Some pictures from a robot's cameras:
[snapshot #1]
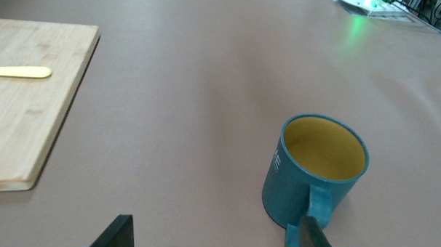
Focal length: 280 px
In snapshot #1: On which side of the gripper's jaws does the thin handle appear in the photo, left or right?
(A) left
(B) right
A
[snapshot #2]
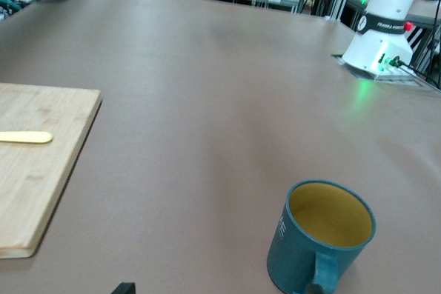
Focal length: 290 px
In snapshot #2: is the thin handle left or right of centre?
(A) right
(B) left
B
